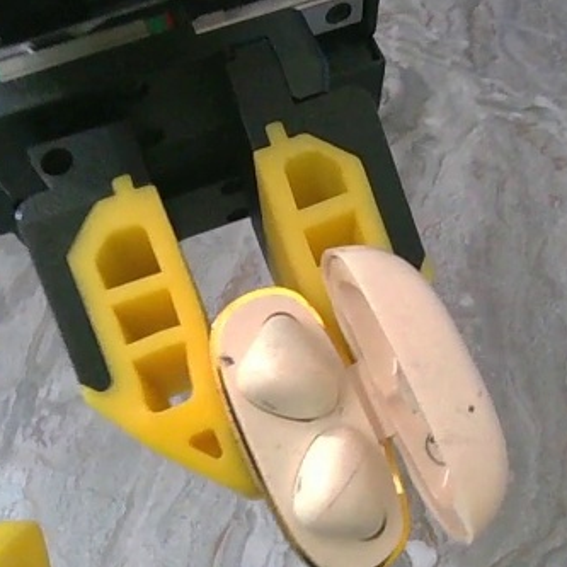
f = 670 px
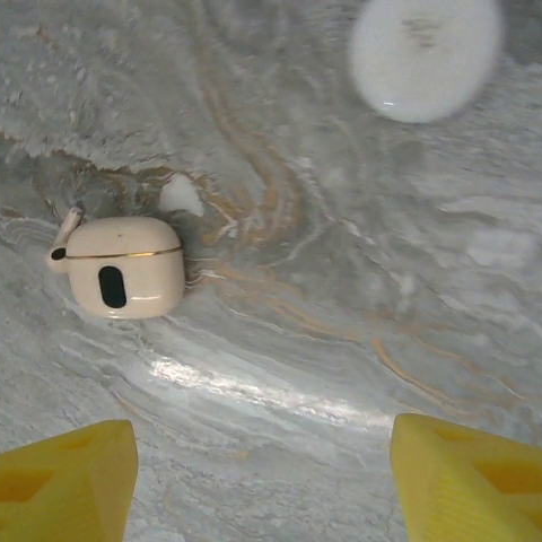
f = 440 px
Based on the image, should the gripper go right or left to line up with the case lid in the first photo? right
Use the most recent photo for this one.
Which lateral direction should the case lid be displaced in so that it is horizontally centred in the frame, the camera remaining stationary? right
